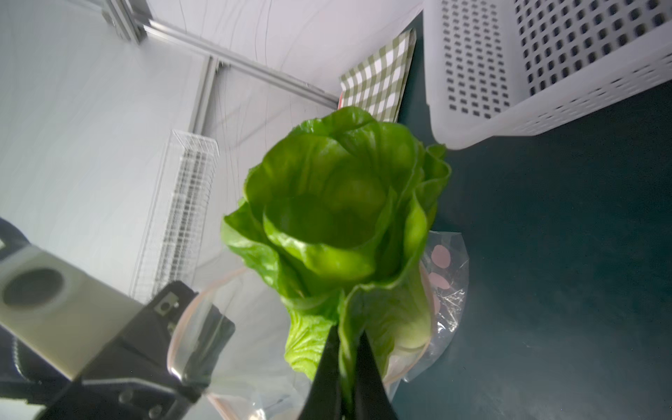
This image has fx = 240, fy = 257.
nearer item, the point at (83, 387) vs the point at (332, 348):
point at (332, 348)
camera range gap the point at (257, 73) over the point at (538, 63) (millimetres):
460
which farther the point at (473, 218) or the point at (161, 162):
point at (161, 162)
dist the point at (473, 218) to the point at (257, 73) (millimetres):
712
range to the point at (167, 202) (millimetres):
603
